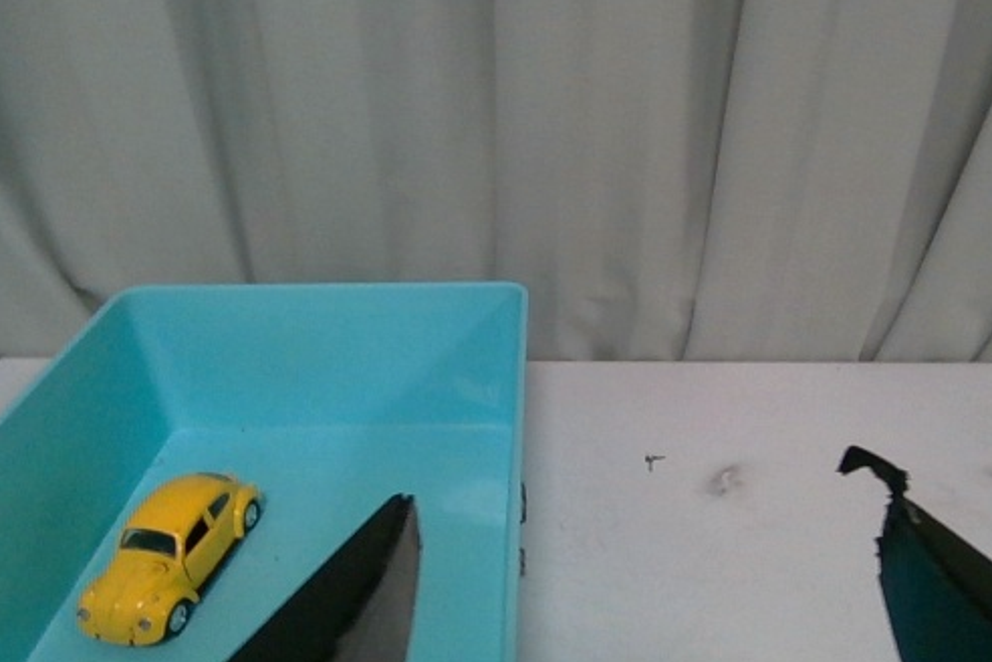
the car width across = 4.7 cm
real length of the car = 9.3 cm
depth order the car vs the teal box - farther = the teal box
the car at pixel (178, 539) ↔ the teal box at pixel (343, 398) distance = 14.5 cm
